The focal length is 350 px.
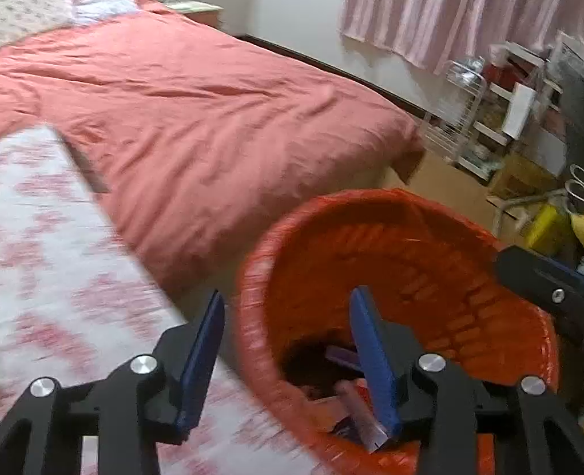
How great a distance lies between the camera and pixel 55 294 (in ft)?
0.604

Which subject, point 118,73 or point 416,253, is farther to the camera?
point 118,73

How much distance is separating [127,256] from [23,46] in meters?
1.737

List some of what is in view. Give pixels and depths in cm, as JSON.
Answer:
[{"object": "orange bag", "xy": [405, 240], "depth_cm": 34.1}, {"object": "salmon-pink cover", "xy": [188, 114], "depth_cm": 85.8}]

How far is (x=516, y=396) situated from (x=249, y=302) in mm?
178

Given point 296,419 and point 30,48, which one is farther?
point 30,48

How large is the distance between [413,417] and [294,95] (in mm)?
1077

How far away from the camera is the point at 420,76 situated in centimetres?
209.4

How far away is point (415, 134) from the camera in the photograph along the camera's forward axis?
1.123m

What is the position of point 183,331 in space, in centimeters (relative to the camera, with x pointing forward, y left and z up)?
(9.4, 3.0, -2.7)

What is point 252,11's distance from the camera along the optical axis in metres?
2.630

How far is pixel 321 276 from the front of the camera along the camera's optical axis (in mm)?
351

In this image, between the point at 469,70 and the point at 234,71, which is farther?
the point at 469,70

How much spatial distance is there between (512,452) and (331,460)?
12.5cm

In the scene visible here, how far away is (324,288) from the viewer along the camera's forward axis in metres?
0.369

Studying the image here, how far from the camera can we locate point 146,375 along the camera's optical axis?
7.1 centimetres

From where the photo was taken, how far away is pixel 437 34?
5.844 ft

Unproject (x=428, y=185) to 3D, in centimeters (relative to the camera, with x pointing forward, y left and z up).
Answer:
(166.2, -68.3, 25.6)
